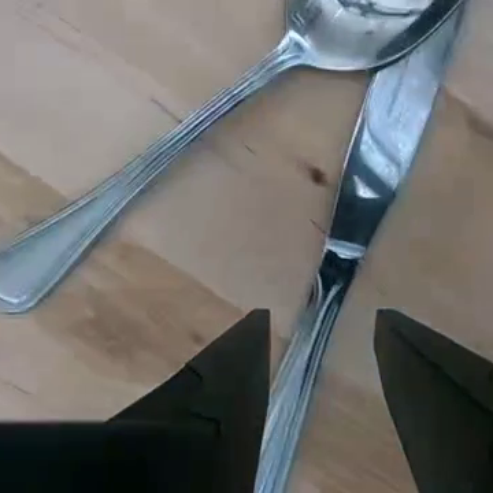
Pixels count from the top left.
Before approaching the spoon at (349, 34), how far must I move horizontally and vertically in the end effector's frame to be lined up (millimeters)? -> 9 mm to the right, then 69 mm up.
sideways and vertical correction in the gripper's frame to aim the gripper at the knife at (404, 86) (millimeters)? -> 25 mm to the right, then 55 mm up.
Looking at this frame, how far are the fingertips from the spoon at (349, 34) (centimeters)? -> Around 8 cm.
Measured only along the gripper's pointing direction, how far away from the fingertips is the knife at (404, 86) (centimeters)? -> Around 4 cm.
